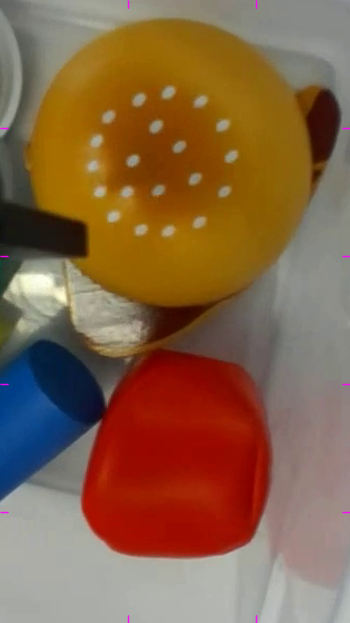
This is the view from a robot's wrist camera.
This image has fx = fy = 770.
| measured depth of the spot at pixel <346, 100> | 0.20 meters |
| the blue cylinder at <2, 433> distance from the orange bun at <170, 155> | 0.09 meters |
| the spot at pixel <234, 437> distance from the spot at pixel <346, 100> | 0.09 meters |
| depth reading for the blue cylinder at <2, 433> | 0.22 meters |
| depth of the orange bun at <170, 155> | 0.18 meters |
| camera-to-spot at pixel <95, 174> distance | 0.18 meters |
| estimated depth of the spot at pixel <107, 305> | 0.21 meters |
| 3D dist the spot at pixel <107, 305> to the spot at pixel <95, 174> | 0.04 meters |
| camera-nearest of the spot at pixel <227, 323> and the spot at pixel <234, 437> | the spot at pixel <234, 437> |
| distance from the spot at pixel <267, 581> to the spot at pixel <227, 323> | 0.07 meters |
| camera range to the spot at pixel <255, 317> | 0.23 meters |
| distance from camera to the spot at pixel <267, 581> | 0.19 meters |
